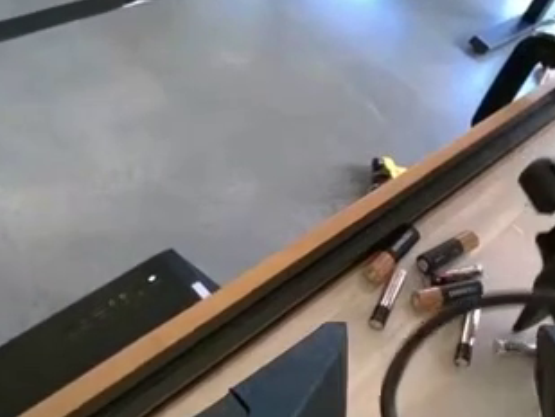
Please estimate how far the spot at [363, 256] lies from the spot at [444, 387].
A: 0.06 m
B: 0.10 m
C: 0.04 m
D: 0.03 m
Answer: B
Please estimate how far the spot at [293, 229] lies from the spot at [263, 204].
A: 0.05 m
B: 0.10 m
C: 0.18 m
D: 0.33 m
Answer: B
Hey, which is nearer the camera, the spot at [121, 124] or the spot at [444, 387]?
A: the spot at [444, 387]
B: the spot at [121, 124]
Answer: A
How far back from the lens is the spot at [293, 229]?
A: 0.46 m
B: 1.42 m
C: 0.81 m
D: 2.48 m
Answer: B
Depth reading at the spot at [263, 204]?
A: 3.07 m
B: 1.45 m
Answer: B
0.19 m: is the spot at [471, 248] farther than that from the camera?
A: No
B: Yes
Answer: B
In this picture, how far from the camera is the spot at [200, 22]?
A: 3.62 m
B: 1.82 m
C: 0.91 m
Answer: B
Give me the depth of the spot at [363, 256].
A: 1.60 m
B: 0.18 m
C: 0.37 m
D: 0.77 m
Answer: C
